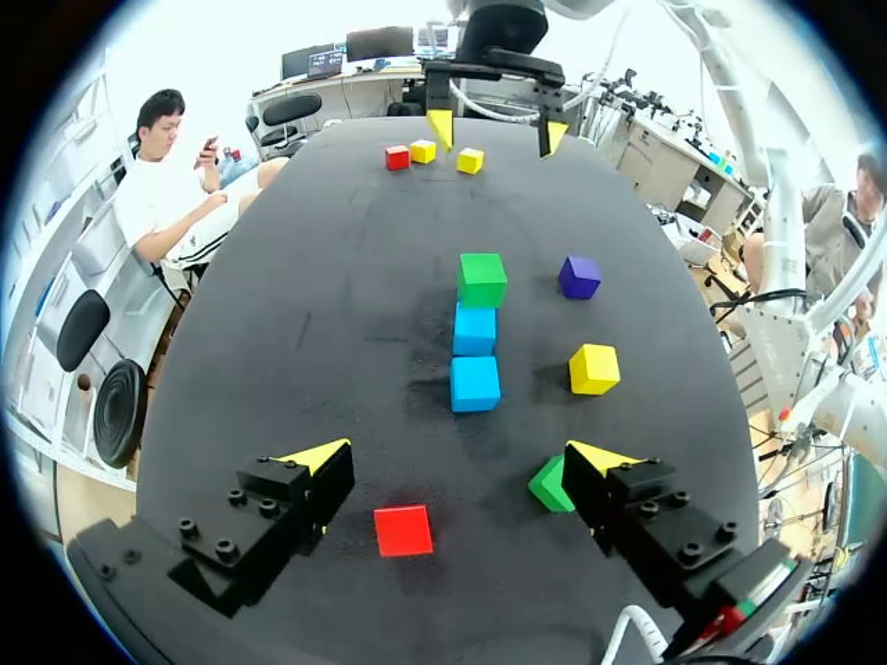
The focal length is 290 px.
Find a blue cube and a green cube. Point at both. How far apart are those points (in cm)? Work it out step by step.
Blue cube: pixel (473, 377), depth ~ 19.4 cm
Green cube: pixel (481, 270), depth ~ 20.5 cm
Gap across the image ~ 7.5 cm
Depth gap = 20.5 - 19.4 = 1.1 cm
Distance = sqrt(gap across the image**2 + depth gap**2) = sqrt(7.5**2 + 1.1**2) = 7.6 cm
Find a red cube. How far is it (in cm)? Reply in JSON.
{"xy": [402, 527], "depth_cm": 13.9}
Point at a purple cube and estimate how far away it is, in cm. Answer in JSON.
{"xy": [580, 273], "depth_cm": 25.6}
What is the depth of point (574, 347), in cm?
24.9
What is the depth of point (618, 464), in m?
0.076
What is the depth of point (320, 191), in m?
0.354
